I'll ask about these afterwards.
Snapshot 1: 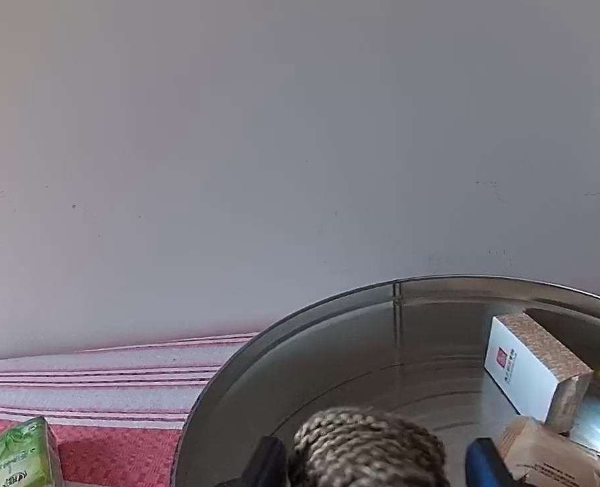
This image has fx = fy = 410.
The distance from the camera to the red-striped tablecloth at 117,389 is 29.3 cm.
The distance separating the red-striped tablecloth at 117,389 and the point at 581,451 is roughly 32.1 cm.
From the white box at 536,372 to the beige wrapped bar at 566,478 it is 6.6 cm.
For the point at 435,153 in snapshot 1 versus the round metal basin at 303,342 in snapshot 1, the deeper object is the point at 435,153 in snapshot 1.
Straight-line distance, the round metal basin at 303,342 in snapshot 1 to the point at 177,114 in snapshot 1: 20.1 cm.
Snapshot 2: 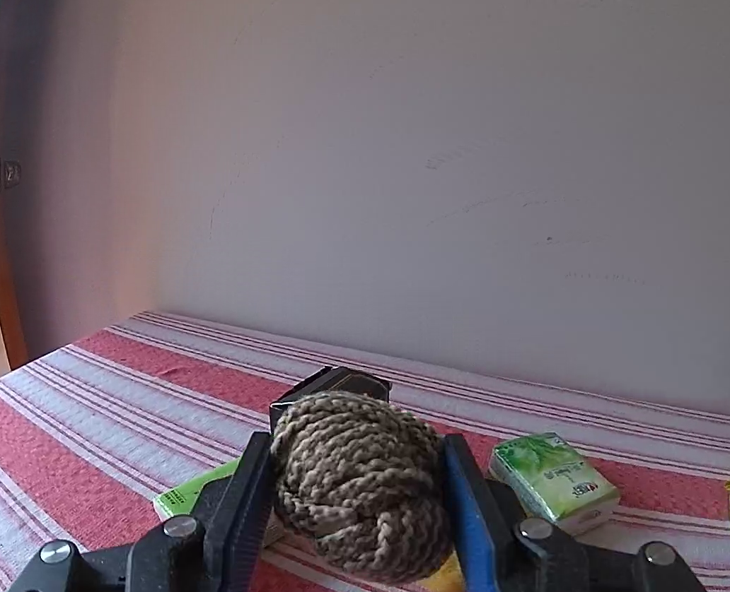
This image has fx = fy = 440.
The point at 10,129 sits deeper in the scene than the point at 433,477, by 50.1 cm.
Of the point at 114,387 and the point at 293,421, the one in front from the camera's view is the point at 293,421.
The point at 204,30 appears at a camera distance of 43.0 cm.
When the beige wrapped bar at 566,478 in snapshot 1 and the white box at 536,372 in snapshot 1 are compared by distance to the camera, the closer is the beige wrapped bar.
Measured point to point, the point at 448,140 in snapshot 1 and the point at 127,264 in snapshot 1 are 28.2 cm apart.
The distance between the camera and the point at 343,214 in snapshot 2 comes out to 43.3 cm.
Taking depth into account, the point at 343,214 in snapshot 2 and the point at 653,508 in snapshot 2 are 37.5 cm apart.
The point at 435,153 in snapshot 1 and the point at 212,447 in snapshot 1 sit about 25.1 cm from each other.
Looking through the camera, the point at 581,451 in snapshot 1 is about 14.1 cm away.
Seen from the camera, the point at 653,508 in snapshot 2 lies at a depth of 21.7 cm.
